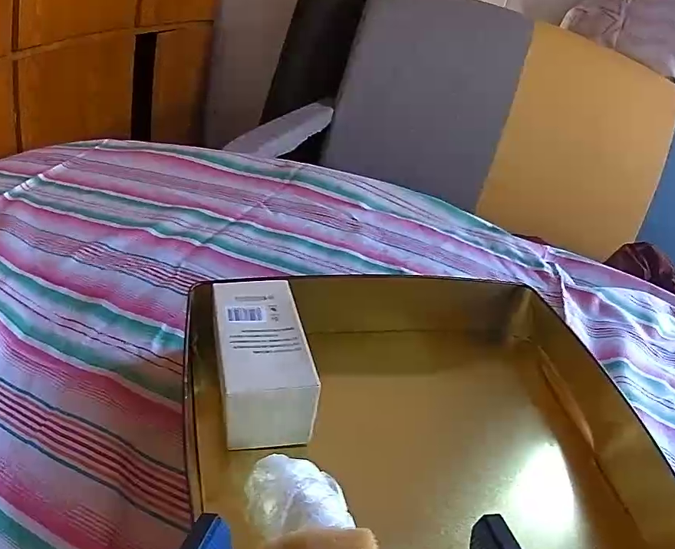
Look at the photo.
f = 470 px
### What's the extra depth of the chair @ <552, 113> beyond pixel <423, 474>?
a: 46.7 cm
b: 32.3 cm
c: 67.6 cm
c: 67.6 cm

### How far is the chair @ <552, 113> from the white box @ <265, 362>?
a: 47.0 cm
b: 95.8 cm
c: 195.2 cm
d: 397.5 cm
b: 95.8 cm

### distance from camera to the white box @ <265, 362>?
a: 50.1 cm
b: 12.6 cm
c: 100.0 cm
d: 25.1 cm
d: 25.1 cm

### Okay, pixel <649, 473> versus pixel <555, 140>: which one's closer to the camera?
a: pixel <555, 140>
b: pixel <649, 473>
b: pixel <649, 473>

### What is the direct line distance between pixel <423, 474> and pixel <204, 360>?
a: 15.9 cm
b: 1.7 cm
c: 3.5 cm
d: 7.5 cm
a: 15.9 cm

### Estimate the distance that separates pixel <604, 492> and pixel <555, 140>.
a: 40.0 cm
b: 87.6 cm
b: 87.6 cm

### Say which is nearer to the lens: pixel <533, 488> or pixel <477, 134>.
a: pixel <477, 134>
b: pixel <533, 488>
b: pixel <533, 488>

